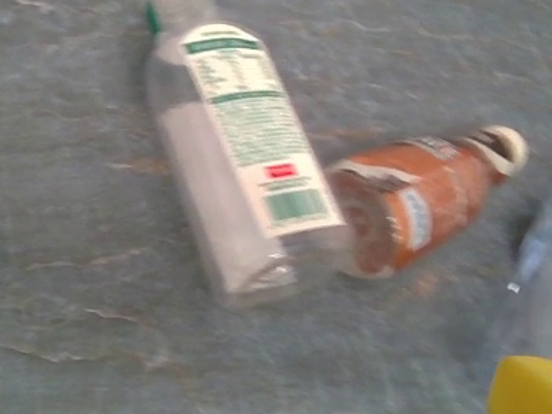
Looking from the camera, on which side of the white-label bottle seen at (x=233, y=169) would you find the brown bottle seen at (x=417, y=202), right or left?
Answer:
Right
As the camera sees it, on which side, right or left, is the white-label bottle seen at (x=233, y=169) free to be touched without a sideways swipe also catching the brown bottle seen at (x=417, y=202)?
Answer:
Left
